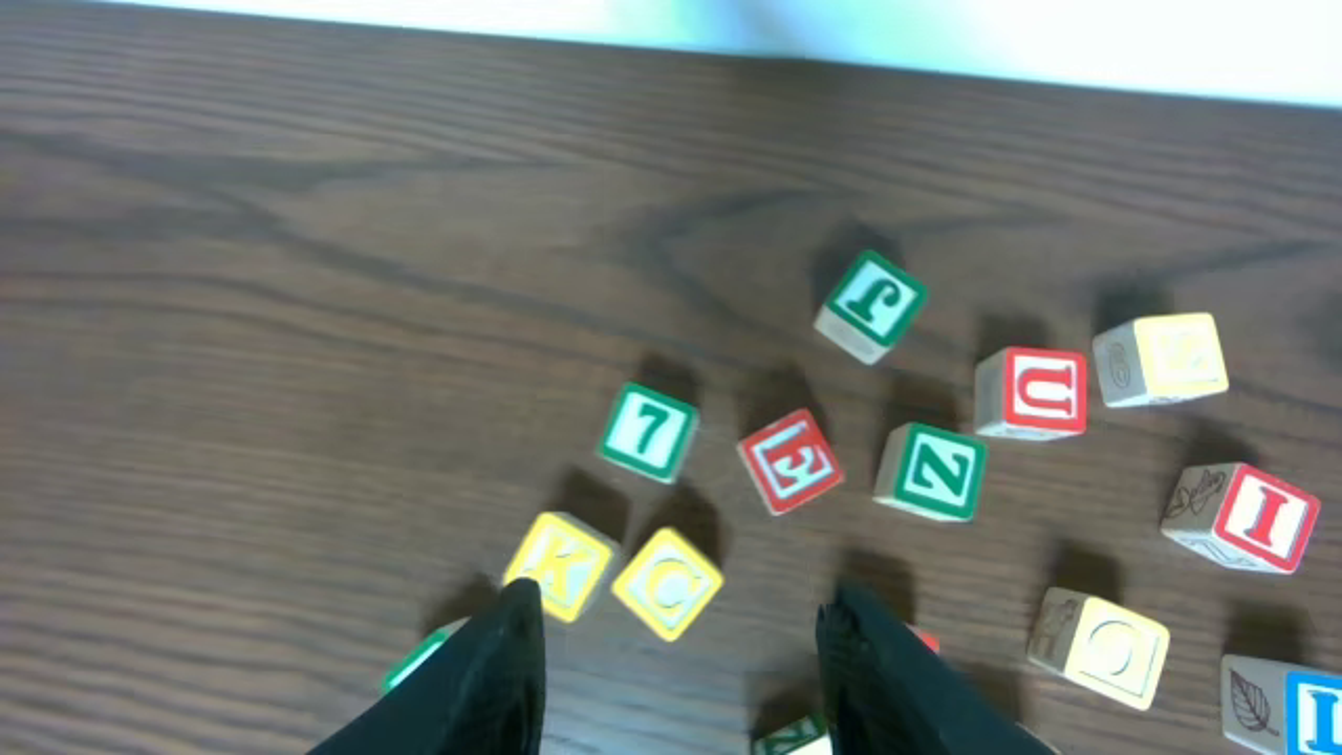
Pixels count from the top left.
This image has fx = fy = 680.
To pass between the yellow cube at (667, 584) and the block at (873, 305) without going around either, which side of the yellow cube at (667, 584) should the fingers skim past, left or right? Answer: Right.
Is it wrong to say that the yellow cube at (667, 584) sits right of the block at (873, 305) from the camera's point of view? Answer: Yes.
